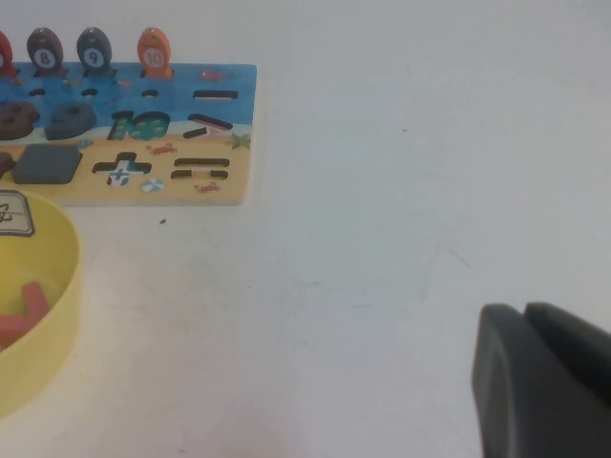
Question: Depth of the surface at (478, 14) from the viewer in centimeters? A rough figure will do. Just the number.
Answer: 54

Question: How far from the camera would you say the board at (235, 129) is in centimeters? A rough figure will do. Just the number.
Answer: 38

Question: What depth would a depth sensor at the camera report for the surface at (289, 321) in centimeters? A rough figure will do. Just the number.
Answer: 27

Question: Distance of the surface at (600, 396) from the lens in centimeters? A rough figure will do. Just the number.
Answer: 8

